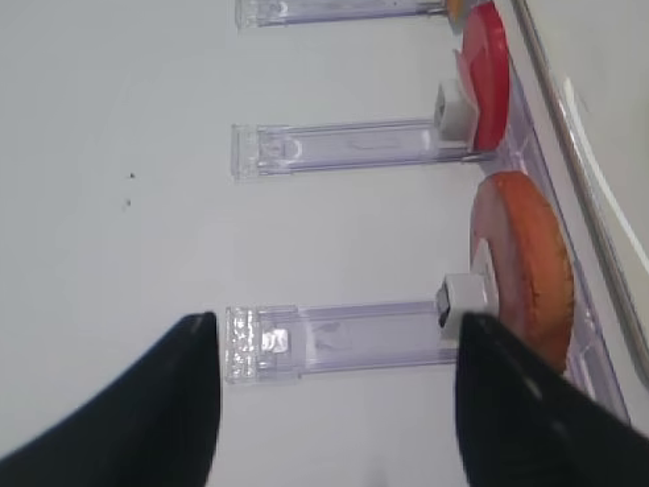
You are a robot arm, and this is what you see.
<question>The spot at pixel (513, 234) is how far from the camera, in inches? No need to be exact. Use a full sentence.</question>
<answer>In camera coordinates, the spot at pixel (513, 234) has a depth of 10 inches.</answer>
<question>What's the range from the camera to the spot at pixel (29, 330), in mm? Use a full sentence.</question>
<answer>From the lens, the spot at pixel (29, 330) is about 353 millimetres away.</answer>
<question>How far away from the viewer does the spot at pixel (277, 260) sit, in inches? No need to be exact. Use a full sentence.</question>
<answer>The spot at pixel (277, 260) is at a depth of 14 inches.</answer>
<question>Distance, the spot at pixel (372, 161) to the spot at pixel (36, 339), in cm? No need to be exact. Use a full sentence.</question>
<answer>The spot at pixel (372, 161) and the spot at pixel (36, 339) are 21 centimetres apart.</answer>
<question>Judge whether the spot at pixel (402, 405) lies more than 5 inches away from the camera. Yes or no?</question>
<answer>yes</answer>
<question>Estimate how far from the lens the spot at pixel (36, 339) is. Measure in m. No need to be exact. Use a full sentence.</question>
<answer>The distance from the camera to the spot at pixel (36, 339) is 0.35 metres.</answer>
